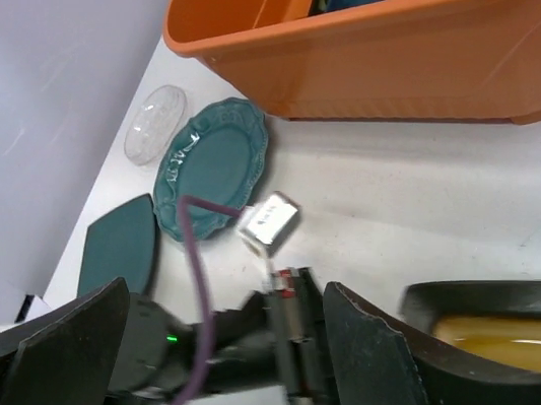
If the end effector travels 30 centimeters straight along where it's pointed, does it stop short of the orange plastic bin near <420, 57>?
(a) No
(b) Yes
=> a
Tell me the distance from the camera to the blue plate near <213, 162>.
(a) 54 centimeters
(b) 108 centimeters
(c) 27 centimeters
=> a
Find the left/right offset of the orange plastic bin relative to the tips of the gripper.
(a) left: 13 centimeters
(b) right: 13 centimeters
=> b
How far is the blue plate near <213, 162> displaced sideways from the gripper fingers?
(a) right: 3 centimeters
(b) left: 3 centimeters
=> b
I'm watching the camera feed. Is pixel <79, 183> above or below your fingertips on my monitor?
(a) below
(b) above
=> b
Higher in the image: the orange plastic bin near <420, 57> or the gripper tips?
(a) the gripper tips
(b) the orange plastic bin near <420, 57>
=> b
